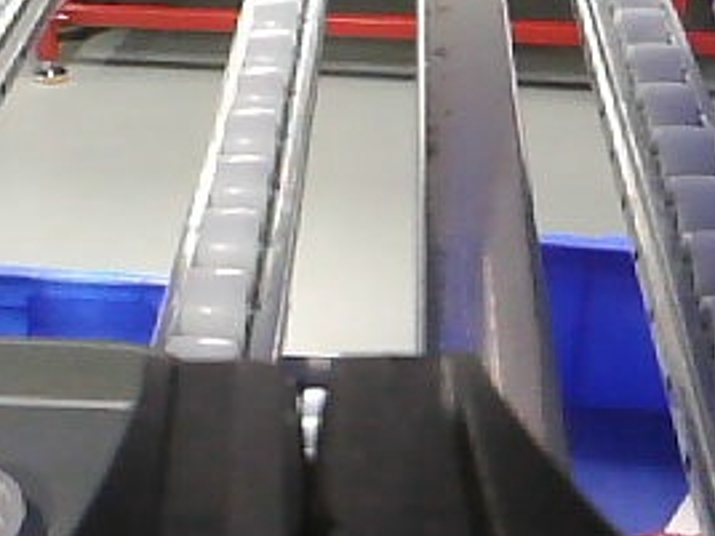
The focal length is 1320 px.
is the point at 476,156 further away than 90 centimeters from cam no
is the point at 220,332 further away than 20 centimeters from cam yes
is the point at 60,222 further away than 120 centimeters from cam yes
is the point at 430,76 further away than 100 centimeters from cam no
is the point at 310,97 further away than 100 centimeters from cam no
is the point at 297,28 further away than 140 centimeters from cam no
